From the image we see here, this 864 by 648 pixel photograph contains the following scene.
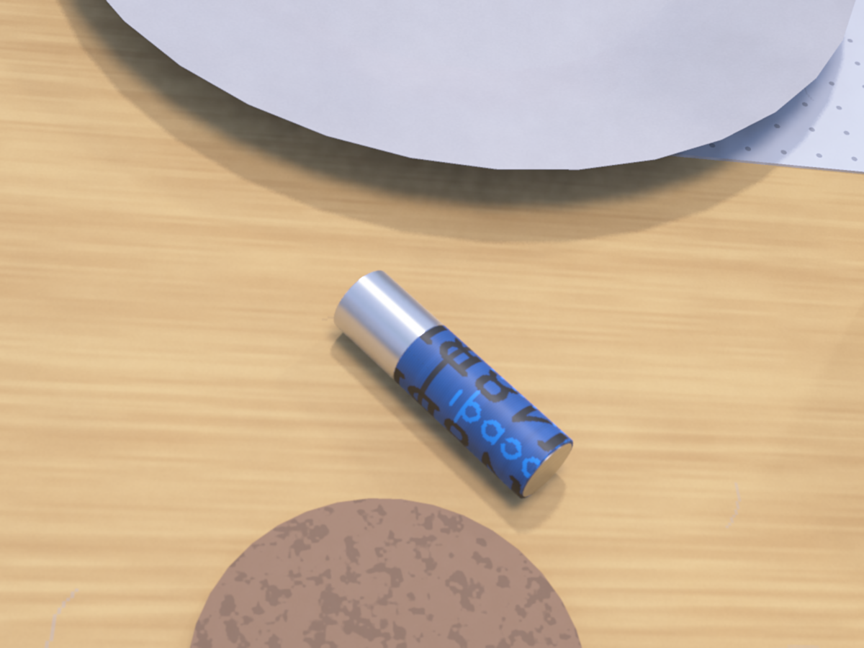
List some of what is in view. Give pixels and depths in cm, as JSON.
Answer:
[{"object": "battery", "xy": [453, 383], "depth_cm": 30.9}]

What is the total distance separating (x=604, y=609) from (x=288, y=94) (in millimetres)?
162

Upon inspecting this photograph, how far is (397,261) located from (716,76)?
0.119 m

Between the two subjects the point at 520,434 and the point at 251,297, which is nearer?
the point at 520,434

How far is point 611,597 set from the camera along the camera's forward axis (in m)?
0.300

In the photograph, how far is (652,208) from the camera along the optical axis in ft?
1.240

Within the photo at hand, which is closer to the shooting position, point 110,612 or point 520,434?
point 110,612

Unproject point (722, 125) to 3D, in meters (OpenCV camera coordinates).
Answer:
(0.083, -0.057, 0.375)

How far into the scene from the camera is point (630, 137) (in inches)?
14.53

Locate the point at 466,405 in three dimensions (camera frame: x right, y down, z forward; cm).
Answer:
(0.8, 1.9, 30.7)

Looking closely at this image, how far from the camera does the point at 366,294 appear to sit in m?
0.320

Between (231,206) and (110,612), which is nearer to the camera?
(110,612)

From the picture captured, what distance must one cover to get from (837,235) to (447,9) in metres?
0.138

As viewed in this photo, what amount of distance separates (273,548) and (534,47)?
0.190m

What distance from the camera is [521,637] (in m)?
0.286

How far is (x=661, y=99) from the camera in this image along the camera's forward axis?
1.267 ft

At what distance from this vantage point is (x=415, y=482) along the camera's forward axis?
12.23 inches

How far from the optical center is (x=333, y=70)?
37.6 cm
